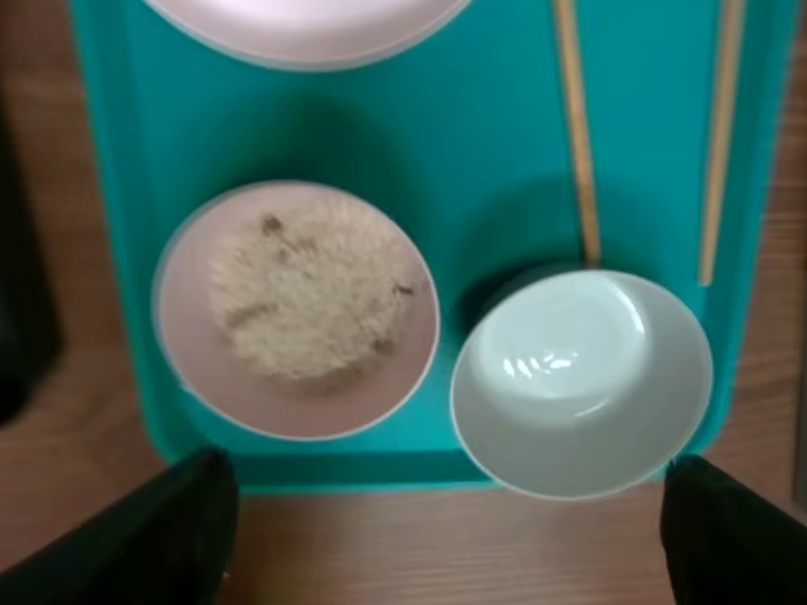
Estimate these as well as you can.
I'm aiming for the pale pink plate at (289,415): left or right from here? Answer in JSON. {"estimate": "left"}
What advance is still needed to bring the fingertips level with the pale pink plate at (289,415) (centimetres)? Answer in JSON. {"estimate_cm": 16.3}
